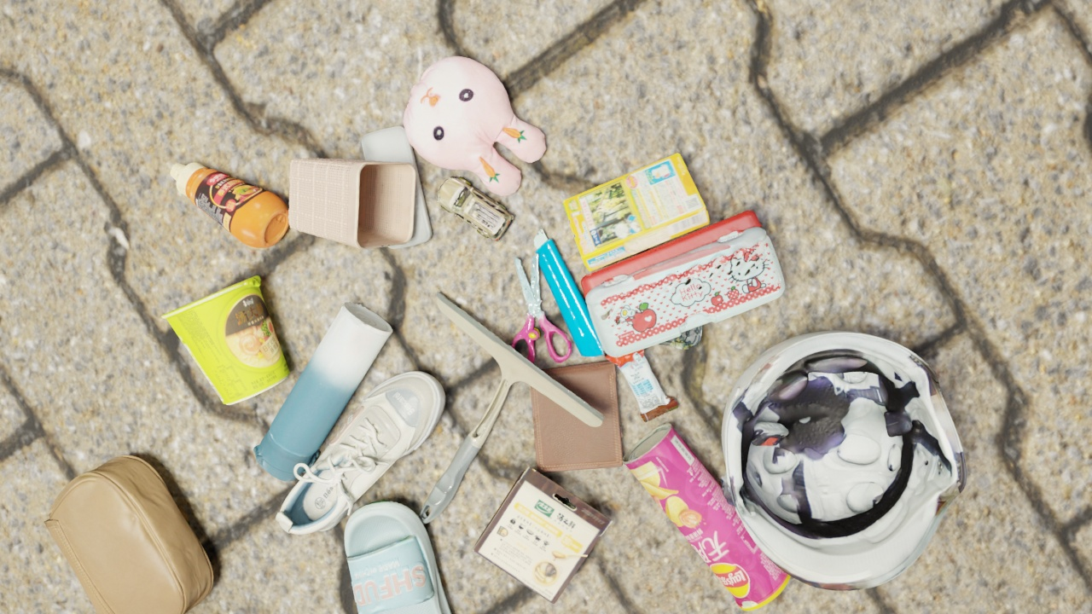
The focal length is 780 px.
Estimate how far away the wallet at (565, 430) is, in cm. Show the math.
Opposite edges: (576, 364), (576, 470)
Physical size across the view ≈ 12.1 cm
Size in the image = 470 − 364 = 106 px
Distance from the camera = focal length × physical size / size in the image = 780 × 12.1 / 106 = 89.0 cm
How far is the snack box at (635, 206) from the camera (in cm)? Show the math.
Opposite edges: (574, 239), (697, 188)
Physical size across the view ≈ 14.3 cm
Size in the image = √((697 − 574)² + (239 − 188)²) = 133 px
Distance from the camera = focal length × physical size / size in the image = 780 × 14.3 / 133 = 83.9 cm
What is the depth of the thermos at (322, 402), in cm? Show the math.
Opposite edges: (371, 311), (270, 475)
Physical size across the view ≈ 22.3 cm
Size in the image = √((371 − 270)² + (475 − 311)²) = 193 px
Distance from the camera = focal length × physical size / size in the image = 780 × 22.3 / 193 = 90.1 cm
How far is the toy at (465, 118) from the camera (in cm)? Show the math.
Opposite edges: (422, 74), (538, 160)
Physical size across the view ≈ 16.1 cm
Size in the image = √((538 − 422)² + (160 − 74)²) = 144 px
Distance from the camera = focal length × physical size / size in the image = 780 × 16.1 / 144 = 87.2 cm
